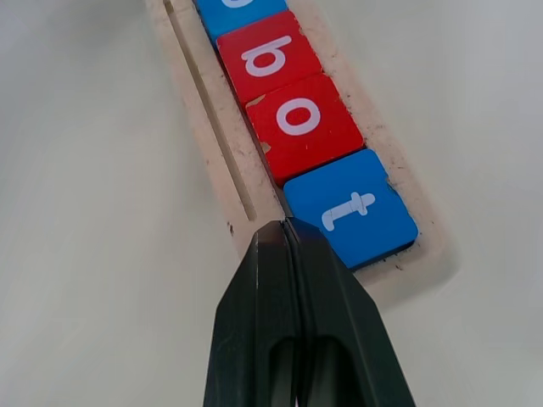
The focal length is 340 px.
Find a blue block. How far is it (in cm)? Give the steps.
Location: (345, 198)
Edge pixels: (329, 164), (374, 261)
Apparent span = sqrt((374 - 329)^2 + (261 - 164)^2) = 107 px
Real span: about 3.2 cm
Distance = focal length * real span / apparent span = 340 * 3.2 / 107 = 10.2 cm
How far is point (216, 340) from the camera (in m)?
0.062
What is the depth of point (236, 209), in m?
0.110
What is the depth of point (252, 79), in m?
0.102
